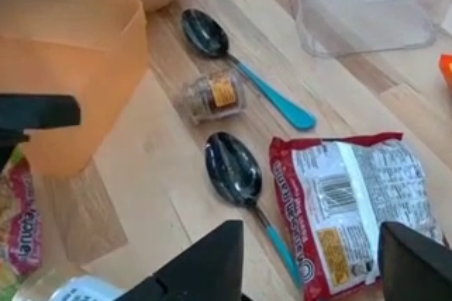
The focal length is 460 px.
* **sideways move to the small spice jar near (214, 93):** Left 5.9 centimetres.
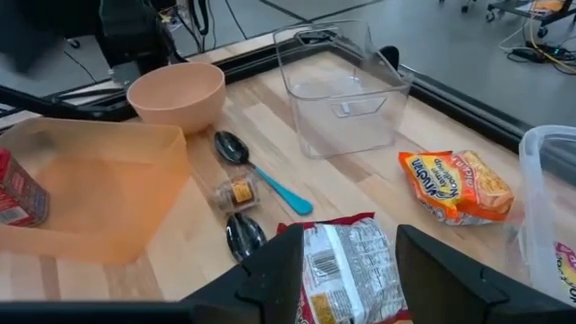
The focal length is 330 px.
* **sideways move to the Maruchan ramen packet near (352, 298):** Right 1.9 centimetres.
